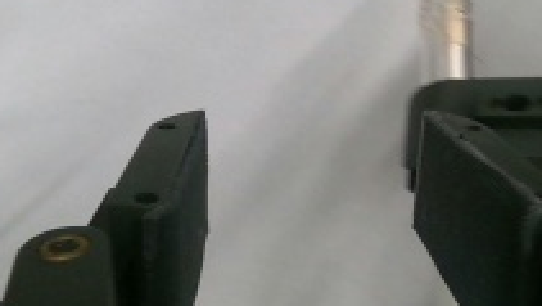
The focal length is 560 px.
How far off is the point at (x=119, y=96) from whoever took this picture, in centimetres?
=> 20.7cm
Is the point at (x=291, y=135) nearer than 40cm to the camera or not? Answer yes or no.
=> Yes
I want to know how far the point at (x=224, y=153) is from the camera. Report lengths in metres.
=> 0.208m
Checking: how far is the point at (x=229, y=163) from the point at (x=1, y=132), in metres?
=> 0.080m
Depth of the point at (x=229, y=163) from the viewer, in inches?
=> 8.2in
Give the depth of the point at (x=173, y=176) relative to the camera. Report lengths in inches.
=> 3.3in
